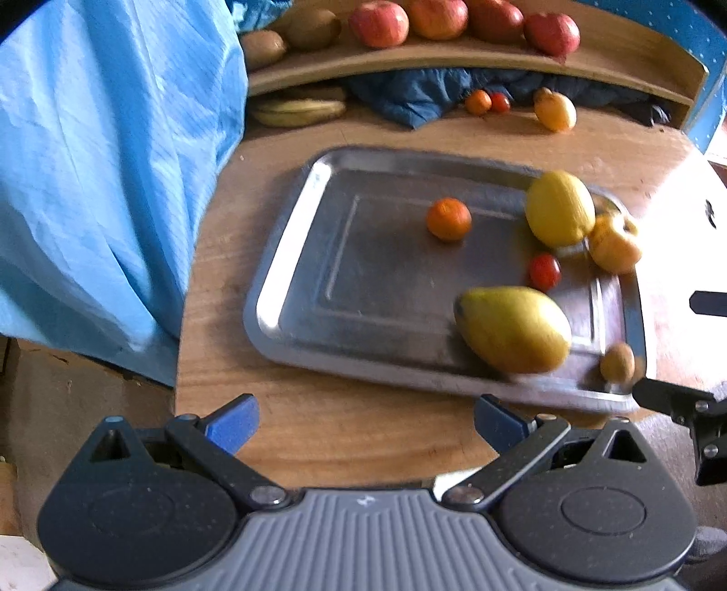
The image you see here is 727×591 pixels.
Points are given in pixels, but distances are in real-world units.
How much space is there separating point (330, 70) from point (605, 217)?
0.290 metres

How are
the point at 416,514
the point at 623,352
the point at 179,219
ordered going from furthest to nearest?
the point at 179,219 > the point at 623,352 > the point at 416,514

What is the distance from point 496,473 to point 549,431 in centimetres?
2.7

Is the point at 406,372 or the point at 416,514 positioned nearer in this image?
the point at 416,514

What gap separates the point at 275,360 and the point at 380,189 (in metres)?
0.168

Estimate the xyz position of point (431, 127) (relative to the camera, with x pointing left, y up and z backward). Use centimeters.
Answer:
(-6.8, 19.7, -31.1)

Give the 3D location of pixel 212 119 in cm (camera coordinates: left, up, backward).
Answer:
(15.1, 19.1, -26.4)

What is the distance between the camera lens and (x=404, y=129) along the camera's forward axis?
31.3 cm

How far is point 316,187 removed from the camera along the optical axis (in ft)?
0.919

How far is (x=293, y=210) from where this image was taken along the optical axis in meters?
0.262

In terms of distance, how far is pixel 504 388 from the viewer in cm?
19.5

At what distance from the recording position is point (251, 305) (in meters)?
0.234

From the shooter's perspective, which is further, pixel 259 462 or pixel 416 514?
pixel 259 462

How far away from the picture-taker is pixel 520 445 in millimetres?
77

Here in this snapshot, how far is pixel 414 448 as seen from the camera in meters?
0.200

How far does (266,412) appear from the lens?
0.217 metres

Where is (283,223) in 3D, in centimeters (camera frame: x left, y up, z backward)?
(6.7, 7.3, -25.8)

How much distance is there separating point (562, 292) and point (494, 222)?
3.13 inches

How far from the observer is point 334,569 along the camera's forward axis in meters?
0.042

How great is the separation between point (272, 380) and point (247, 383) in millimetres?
20

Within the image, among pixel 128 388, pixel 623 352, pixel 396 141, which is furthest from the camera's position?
pixel 128 388

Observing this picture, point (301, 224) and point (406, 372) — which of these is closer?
point (406, 372)
